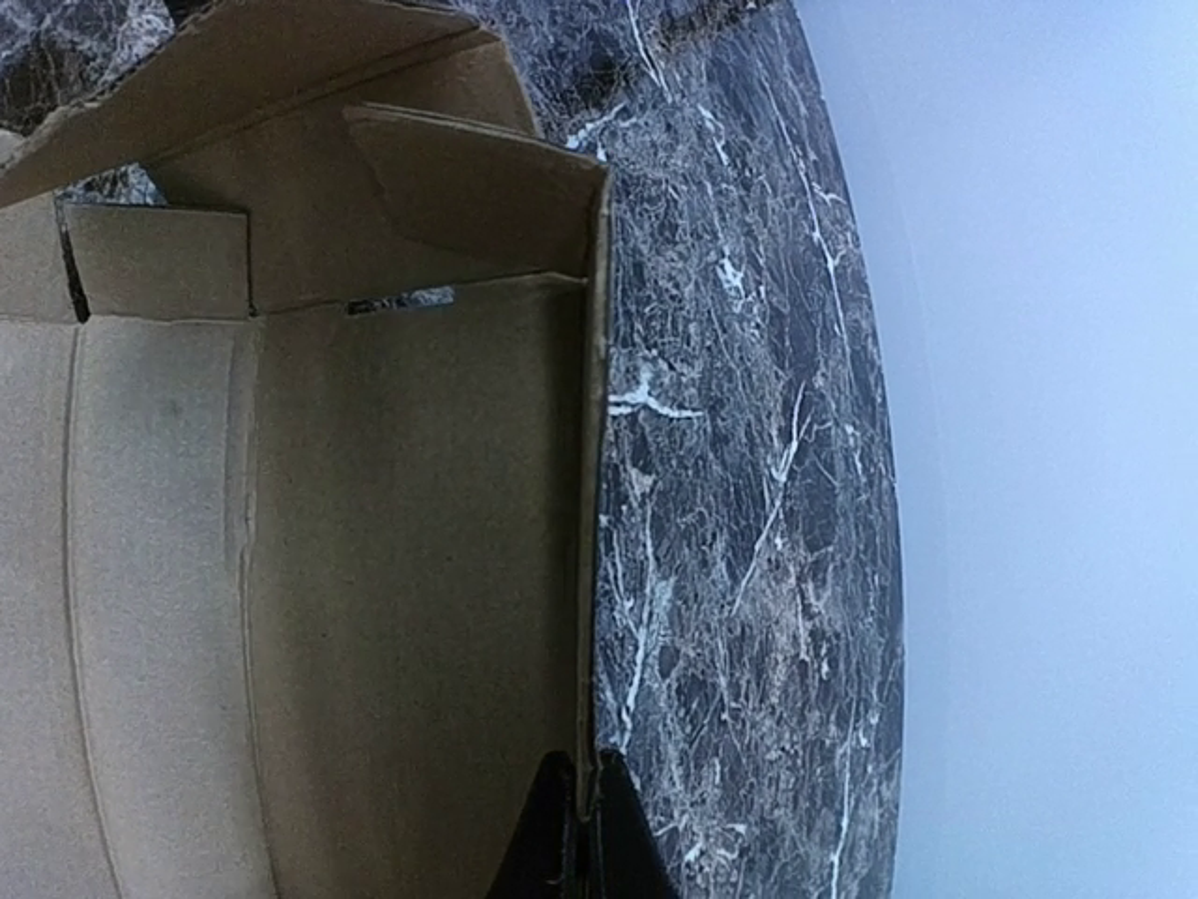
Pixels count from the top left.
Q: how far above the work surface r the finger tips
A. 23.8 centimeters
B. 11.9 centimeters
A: B
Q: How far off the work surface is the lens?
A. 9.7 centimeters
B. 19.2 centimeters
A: B
